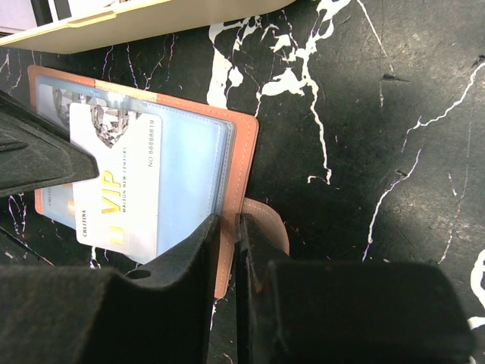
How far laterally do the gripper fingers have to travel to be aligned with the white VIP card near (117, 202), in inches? 2.5 in left
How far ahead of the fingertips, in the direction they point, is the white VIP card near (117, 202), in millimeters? roughly 21 mm
